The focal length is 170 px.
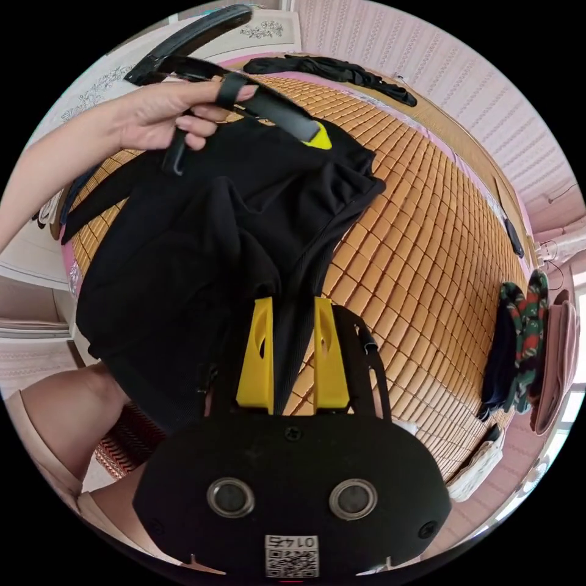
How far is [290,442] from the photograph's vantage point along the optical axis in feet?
0.134

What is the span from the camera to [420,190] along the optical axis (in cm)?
17.5

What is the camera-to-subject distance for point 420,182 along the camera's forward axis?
0.173 meters

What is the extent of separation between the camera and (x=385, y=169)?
174mm

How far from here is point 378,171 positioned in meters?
0.172
